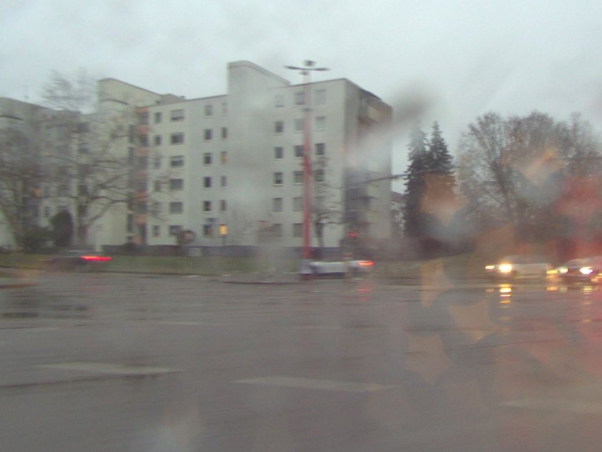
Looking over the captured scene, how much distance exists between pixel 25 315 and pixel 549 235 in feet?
171

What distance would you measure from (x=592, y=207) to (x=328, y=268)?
34201 mm

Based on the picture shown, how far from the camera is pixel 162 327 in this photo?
10.3 m

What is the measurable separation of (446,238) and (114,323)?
188 feet

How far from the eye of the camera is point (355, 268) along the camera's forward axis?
3917 centimetres

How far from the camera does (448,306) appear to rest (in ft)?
46.3

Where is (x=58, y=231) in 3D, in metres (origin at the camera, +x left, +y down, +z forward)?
(31.62, 0.66, 78.13)

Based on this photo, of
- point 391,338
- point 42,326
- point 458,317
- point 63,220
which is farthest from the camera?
point 63,220

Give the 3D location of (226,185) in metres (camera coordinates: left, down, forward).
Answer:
(8.02, -4.23, 64.51)

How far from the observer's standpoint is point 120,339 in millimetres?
9036

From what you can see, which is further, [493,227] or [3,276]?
[493,227]

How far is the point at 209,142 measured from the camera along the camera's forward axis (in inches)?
2803

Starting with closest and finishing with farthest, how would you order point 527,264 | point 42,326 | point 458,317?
point 42,326, point 458,317, point 527,264

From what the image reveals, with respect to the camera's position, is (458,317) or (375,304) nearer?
(458,317)

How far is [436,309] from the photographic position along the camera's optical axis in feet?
44.9

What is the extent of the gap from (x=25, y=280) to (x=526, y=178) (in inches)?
1570

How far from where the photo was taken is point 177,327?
1033 centimetres

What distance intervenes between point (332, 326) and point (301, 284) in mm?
25213

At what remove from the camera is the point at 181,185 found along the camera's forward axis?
73.1 meters

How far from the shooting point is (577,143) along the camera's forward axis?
158 feet

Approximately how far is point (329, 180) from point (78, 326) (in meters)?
53.4

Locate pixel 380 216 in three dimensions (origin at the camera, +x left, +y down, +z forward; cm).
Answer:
(-972, -117, 7145)
